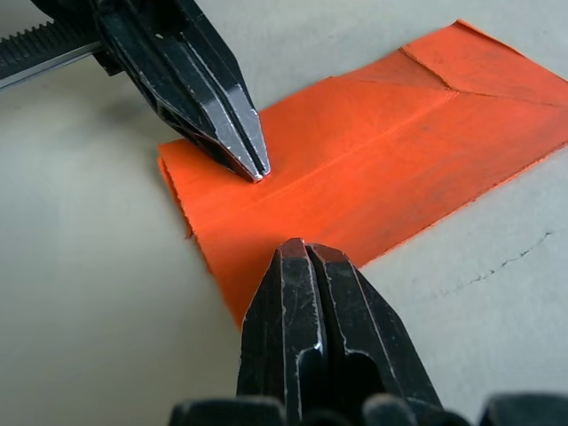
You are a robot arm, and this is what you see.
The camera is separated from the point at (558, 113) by 0.121 m.
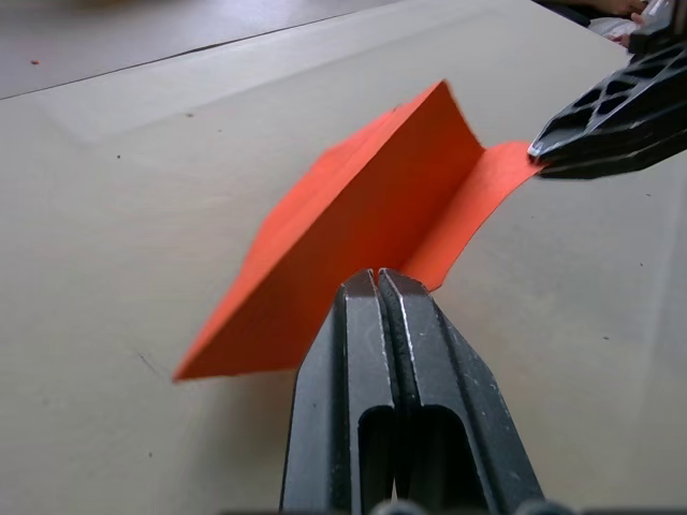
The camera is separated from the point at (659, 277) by 0.249 m.
